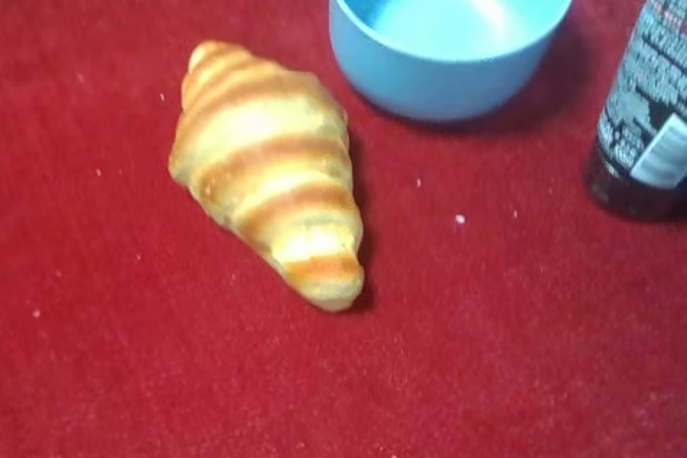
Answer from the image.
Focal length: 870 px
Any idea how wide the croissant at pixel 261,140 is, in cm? 7.2 centimetres
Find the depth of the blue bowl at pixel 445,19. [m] 0.430 metres
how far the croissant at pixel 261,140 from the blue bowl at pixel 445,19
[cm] 13.6 centimetres
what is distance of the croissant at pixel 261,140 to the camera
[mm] 358 millimetres
